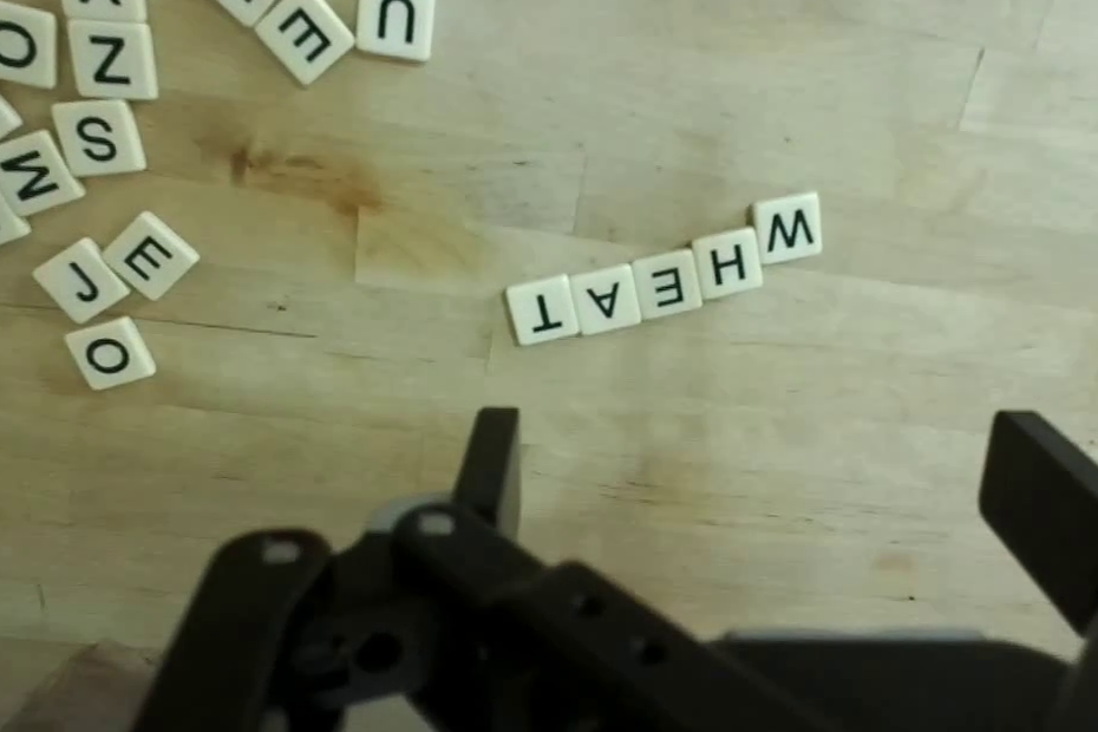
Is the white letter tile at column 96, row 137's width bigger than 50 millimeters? no
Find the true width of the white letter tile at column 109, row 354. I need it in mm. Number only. 20
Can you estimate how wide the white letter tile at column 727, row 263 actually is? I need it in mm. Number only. 19
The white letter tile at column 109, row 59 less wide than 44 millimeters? yes
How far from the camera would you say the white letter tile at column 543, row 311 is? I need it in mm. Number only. 253
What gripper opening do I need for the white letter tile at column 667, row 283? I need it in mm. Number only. 18
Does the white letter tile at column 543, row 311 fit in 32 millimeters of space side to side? yes
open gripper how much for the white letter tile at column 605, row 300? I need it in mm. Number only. 18
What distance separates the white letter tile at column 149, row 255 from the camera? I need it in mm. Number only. 236
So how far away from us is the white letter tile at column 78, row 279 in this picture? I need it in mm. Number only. 237
